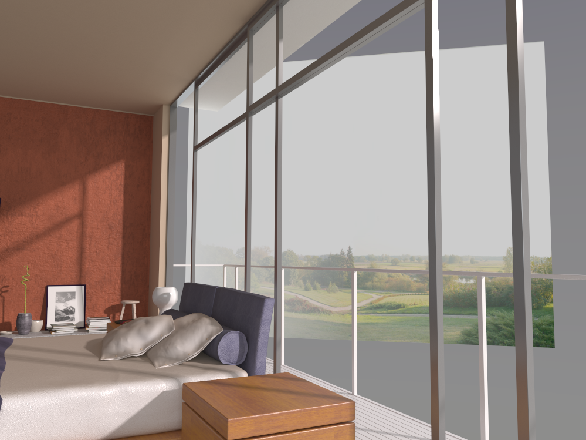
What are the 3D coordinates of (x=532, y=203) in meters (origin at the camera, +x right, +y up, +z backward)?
(9.90, 0.68, -21.53)

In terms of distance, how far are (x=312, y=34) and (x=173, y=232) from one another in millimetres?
3222

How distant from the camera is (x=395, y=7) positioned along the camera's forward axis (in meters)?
2.61

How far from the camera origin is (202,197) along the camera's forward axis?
81.1 feet

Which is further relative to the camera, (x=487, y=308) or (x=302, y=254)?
(x=302, y=254)

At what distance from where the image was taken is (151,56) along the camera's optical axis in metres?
5.17

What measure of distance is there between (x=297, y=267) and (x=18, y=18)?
10.7 ft

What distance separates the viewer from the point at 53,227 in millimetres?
6601

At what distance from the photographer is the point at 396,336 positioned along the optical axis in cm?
2229

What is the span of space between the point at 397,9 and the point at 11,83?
16.8 feet

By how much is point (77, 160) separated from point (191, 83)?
6.66ft

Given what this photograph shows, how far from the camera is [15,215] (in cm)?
642

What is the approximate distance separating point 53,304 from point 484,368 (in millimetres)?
5385

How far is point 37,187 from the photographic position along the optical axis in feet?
21.5

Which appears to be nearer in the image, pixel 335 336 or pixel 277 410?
pixel 277 410

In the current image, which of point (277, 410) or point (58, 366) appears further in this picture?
point (58, 366)

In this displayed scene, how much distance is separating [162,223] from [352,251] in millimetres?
16941

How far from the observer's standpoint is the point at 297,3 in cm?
409

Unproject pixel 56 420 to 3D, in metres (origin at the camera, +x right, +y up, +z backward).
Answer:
(-1.05, -0.89, -2.30)

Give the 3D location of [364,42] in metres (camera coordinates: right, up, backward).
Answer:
(0.40, 1.00, -2.93)

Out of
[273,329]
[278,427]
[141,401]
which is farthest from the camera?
[273,329]

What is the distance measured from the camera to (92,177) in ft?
22.5

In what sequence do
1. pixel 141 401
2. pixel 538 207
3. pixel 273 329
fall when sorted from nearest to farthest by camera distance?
pixel 141 401
pixel 538 207
pixel 273 329
